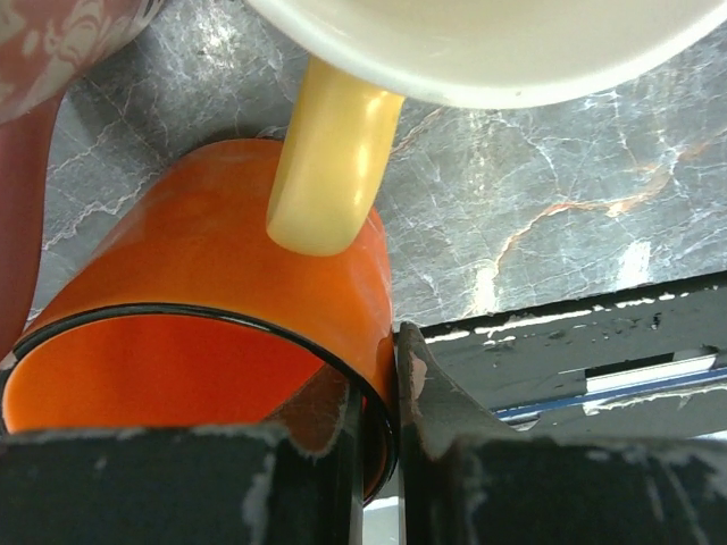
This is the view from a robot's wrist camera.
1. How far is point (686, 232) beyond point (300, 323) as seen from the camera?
107 millimeters.
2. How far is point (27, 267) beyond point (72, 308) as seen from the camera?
21 millimeters.
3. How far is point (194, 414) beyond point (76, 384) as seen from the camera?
23 millimeters.
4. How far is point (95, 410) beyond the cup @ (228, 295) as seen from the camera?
39 millimeters.
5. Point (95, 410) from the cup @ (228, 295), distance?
67 millimeters.
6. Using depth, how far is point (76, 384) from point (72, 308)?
41 millimeters.
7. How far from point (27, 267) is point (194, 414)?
60 millimeters.
